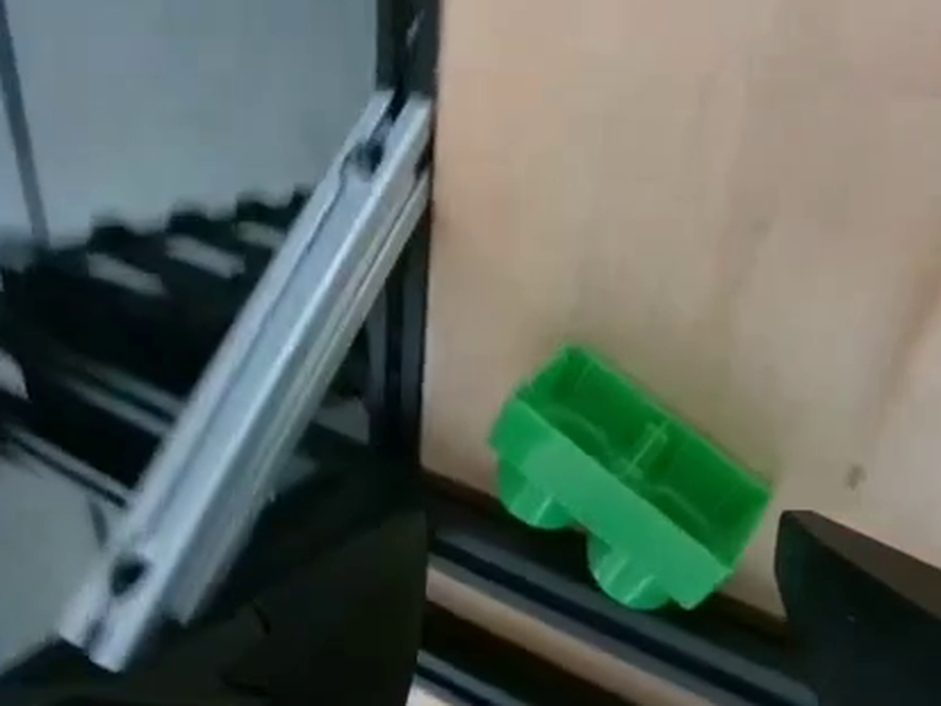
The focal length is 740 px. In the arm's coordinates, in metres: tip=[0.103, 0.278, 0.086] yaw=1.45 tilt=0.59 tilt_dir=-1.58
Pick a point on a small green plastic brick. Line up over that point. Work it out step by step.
Small green plastic brick: pixel (627, 483)
Spot straight below the gripper: (763, 380)
Offset right in the picture ≈ -0.020 m
Offset up in the picture ≈ -0.021 m
Picture right, in the arm's axes = (cos(yaw), sin(yaw)) = (cos(1.45), sin(1.45)) = (0.121, 0.993)
Picture up, in the arm's axes = (-sin(yaw), cos(yaw)) = (-0.993, 0.121)
Move = offset right · picture right + offset up · picture up = -0.020 · (0.121, 0.993) + (-0.021) · (-0.993, 0.121) = (0.018, -0.022) m
Target = tip + move = (0.103, 0.278) + (0.018, -0.022) = (0.121, 0.256) m
Length of the move = √(0.018² + (-0.022)²) = 0.028 m
Already lined up (within 0.02 m)? 0.028 ≥ 0.02, so no
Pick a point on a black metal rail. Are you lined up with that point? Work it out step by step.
Black metal rail: pixel (550, 568)
Spot straight below the gripper: (763, 380)
Offset right in the picture ≈ -0.046 m
Offset up in the picture ≈ -0.060 m
Picture right, in the arm's axes = (cos(yaw), sin(yaw)) = (cos(1.45), sin(1.45)) = (0.121, 0.993)
Picture up, in the arm's axes = (-sin(yaw), cos(yaw)) = (-0.993, 0.121)
Move = offset right · picture right + offset up · picture up = -0.046 · (0.121, 0.993) + (-0.060) · (-0.993, 0.121) = (0.054, -0.053) m
Target = tip + move = (0.103, 0.278) + (0.054, -0.053) = (0.157, 0.225) m
Length of the move = √(0.054² + (-0.053)²) = 0.076 m
Lined up (within 0.02 m)? 0.076 ≥ 0.02, so no
